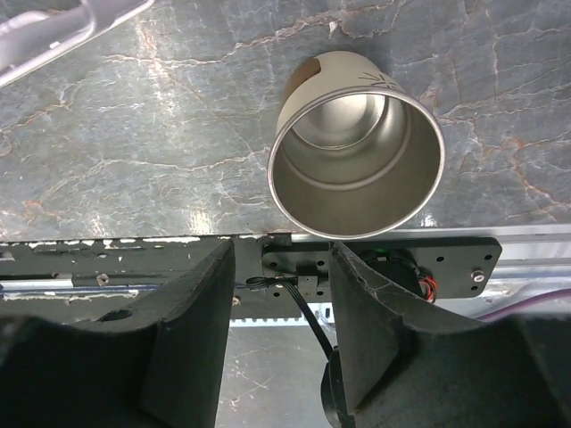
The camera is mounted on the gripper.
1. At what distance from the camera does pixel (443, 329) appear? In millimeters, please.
The camera is 62 millimeters from pixel (443, 329).
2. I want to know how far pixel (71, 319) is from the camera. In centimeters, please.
Approximately 36 centimeters.
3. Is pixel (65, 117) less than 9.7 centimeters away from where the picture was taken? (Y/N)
N
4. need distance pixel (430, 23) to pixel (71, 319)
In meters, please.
~0.41 meters
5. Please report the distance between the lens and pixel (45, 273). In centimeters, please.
32 centimeters from the camera.
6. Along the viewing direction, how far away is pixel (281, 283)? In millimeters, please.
Roughly 308 millimeters from the viewpoint.
